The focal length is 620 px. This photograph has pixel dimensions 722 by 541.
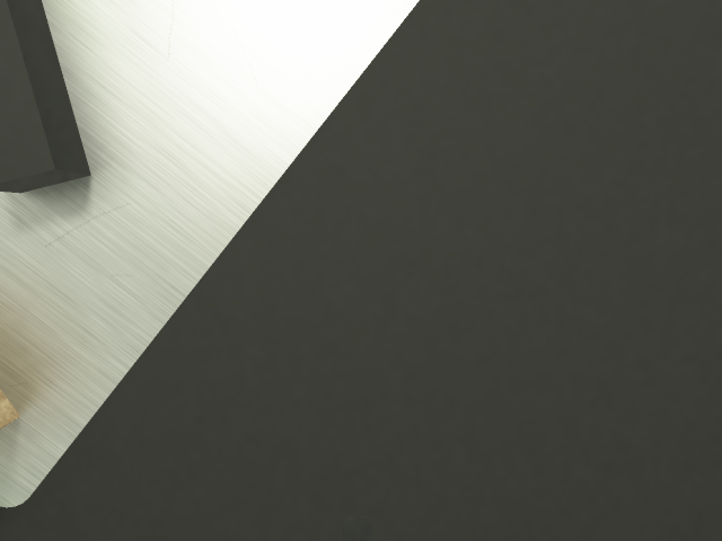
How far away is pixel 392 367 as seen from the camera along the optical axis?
0.241 meters

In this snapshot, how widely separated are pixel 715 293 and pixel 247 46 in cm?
20.1

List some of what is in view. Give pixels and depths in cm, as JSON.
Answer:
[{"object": "block", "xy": [34, 105], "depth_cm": 20.4}]

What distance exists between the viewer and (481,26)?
0.230 metres

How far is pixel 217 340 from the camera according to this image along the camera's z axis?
0.785 ft

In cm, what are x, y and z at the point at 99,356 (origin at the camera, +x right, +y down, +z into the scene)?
(-10.0, 3.3, 23.9)

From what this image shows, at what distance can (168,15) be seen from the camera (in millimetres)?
229

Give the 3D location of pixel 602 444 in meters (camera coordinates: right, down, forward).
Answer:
(0.095, 0.068, 0.244)

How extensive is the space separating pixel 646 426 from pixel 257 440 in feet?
0.500

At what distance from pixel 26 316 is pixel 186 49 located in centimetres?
11.8

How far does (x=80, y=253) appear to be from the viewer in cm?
23.6

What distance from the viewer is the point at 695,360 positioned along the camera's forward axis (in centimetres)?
24.2

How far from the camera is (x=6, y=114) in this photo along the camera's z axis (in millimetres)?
204

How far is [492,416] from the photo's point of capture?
243 mm

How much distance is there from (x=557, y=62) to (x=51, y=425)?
23.8cm
